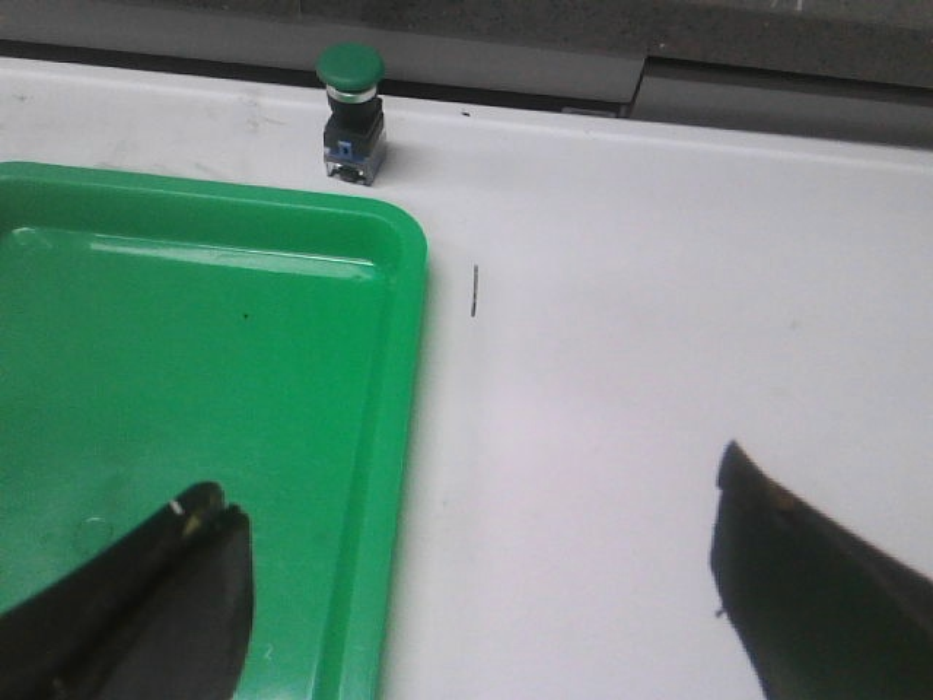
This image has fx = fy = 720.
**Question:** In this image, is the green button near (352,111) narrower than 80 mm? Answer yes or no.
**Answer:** Yes.

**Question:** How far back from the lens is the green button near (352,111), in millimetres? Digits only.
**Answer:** 417

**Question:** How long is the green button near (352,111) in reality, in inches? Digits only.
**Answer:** 3.1

